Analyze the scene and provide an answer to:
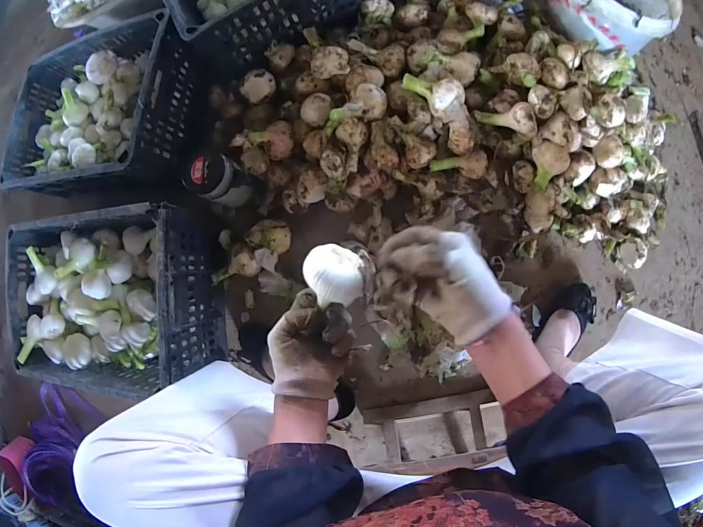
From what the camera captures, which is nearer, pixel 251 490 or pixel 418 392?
pixel 251 490

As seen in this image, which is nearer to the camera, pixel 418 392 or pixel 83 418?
pixel 418 392

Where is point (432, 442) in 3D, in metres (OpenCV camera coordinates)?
(0.155, 0.345, 0.674)

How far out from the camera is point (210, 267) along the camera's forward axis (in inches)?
26.11

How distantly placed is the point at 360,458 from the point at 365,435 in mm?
58

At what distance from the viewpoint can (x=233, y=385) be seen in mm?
527

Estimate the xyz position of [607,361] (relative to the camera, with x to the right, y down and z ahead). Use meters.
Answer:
(0.366, 0.133, 0.448)

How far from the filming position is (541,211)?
0.570 metres

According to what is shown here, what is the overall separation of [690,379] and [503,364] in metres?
0.243

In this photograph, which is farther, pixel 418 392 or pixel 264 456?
pixel 418 392

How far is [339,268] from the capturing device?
361mm

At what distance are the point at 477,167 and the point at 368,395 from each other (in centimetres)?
43.8

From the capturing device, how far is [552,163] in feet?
1.678

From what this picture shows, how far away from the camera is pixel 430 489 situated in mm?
379

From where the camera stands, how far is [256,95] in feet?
2.091

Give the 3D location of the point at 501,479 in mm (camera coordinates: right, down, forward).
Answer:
(173, 248, 369)

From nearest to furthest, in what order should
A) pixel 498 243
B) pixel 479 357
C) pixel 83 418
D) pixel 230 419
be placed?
pixel 479 357
pixel 230 419
pixel 498 243
pixel 83 418

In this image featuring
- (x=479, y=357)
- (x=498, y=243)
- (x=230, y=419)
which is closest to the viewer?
(x=479, y=357)

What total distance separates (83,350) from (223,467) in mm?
432

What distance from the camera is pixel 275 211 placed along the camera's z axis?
68.0 centimetres

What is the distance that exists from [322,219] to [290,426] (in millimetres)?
393

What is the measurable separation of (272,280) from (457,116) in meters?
0.422

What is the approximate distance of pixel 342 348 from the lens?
405 mm
